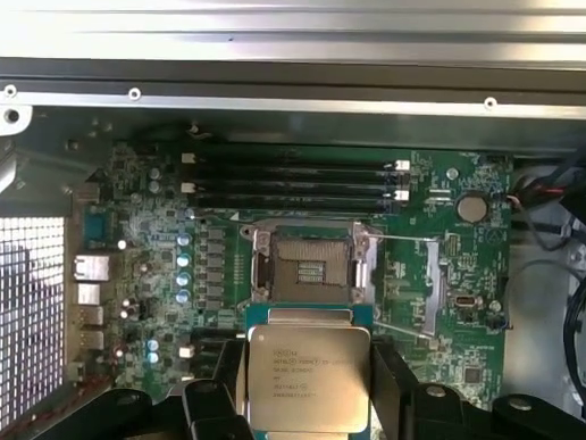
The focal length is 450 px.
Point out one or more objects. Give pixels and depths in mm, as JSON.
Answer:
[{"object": "cpu", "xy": [308, 379], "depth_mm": 139}]

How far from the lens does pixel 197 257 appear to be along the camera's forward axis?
0.324m

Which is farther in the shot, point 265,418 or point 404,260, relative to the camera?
point 404,260

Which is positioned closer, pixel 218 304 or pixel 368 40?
pixel 218 304

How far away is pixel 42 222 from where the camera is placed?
10.06 inches

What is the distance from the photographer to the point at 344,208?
1.056 feet

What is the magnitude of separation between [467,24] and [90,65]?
0.286m

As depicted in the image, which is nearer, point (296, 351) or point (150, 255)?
point (296, 351)

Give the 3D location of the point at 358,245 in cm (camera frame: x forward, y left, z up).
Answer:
(32.2, -4.6, -1.8)

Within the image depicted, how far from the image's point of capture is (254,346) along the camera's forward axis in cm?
14.0

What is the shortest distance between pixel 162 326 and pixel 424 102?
24.2cm

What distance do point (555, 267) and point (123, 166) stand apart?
332mm

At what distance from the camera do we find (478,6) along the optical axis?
0.344 meters

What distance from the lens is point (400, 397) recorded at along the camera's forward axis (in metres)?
0.111

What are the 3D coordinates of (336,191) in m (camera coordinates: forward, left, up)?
(0.323, -0.031, 0.020)

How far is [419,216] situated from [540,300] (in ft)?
0.382

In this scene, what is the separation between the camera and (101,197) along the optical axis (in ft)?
1.038

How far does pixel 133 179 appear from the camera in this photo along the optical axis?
0.324 metres
